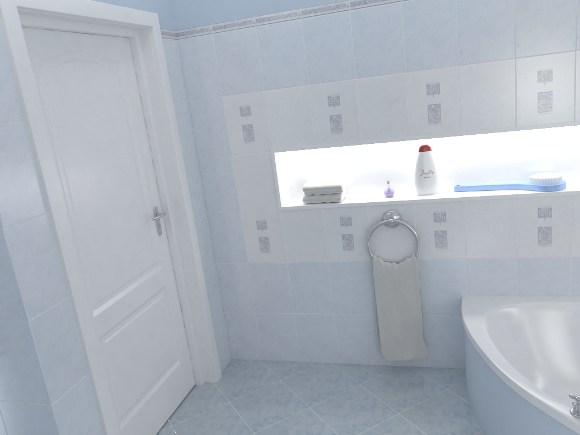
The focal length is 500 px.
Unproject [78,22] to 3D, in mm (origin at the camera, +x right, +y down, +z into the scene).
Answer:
(-902, -832, 2142)

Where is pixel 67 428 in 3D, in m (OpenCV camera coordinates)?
(-0.83, 0.79, 1.88)

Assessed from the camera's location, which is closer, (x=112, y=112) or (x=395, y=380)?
(x=112, y=112)

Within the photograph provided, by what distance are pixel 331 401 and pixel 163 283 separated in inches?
43.9

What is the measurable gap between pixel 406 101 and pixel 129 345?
1838 millimetres

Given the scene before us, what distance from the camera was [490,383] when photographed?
2.20 meters

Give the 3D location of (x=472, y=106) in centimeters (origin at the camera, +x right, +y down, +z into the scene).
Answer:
(90, -55, 248)

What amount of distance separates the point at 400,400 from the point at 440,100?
5.16 feet

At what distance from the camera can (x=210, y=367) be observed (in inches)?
119

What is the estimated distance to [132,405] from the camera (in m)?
2.45

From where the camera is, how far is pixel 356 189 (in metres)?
2.95

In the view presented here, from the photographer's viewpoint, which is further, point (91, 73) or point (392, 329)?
point (392, 329)

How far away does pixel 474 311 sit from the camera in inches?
101

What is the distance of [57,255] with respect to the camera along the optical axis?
6.14ft

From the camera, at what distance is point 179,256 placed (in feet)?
9.38

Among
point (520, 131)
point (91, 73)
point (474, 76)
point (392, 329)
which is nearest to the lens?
point (91, 73)

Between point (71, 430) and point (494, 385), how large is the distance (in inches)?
67.9

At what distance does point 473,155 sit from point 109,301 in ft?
6.59

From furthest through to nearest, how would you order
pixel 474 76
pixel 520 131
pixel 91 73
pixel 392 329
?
pixel 392 329 > pixel 520 131 > pixel 474 76 > pixel 91 73

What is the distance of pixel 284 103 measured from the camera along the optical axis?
8.99ft

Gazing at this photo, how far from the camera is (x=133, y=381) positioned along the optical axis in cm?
247

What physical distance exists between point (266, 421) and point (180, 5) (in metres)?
2.28
